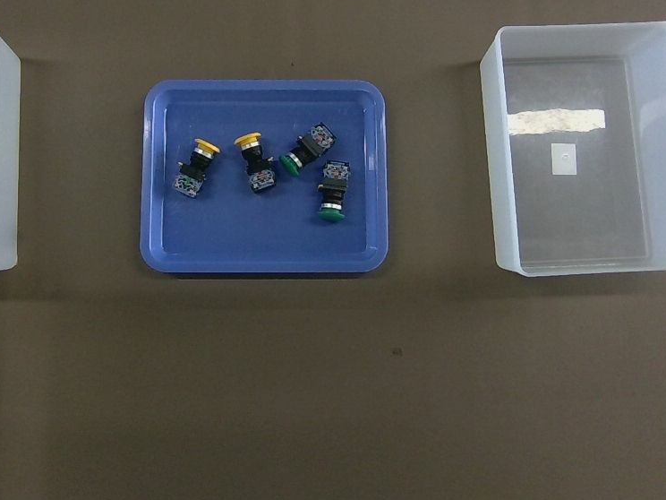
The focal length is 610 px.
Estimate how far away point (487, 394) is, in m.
0.844
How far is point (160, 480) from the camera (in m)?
0.822
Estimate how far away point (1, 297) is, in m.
0.848
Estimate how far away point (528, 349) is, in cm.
85.4
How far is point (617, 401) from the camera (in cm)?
84.9
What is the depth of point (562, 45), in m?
0.894
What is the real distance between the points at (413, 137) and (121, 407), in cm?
55.3
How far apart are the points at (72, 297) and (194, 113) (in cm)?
31.1
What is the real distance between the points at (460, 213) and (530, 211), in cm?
9.9
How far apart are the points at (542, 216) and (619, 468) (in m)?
0.350
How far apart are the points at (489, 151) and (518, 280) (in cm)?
18.6
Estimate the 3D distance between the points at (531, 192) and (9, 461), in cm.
80.7
